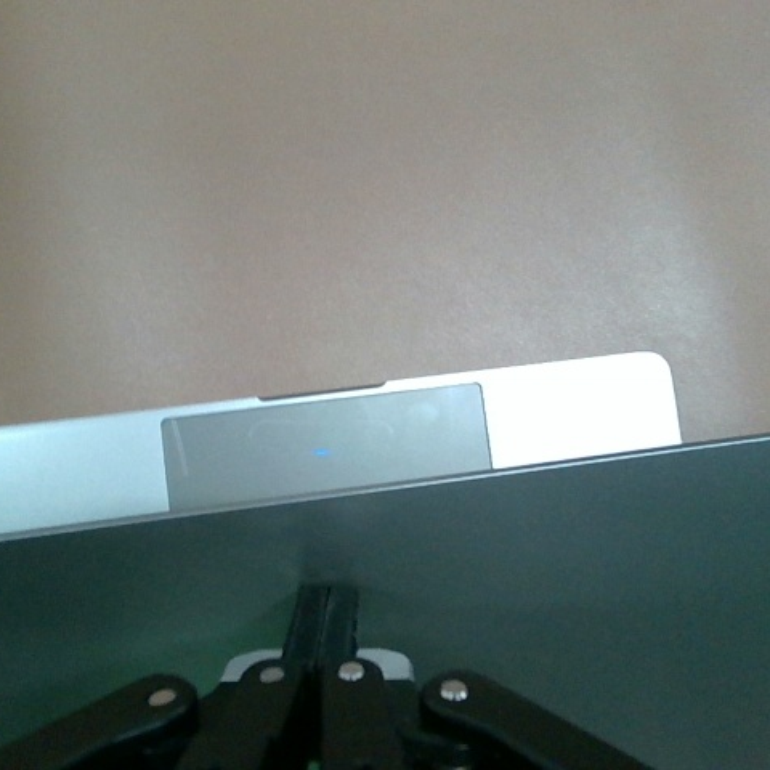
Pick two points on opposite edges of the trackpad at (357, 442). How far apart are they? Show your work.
Actual size ≈ 13.3 cm
Edges: (166, 466), (484, 427)
Size in the image = √((484 - 166)² + (466 - 427)²) = 320 px
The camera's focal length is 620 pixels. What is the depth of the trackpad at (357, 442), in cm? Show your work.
Depth = focal length × actual size / size in the image = 620 × 13.3 / 320 = 25.8 cm
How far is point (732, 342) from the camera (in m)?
0.278
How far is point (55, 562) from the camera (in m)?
0.150
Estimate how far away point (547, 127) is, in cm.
28.3
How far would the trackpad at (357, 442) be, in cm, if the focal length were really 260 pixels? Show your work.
Depth = focal length × actual size / size in the image = 260 × 13.3 / 320 = 10.8 cm
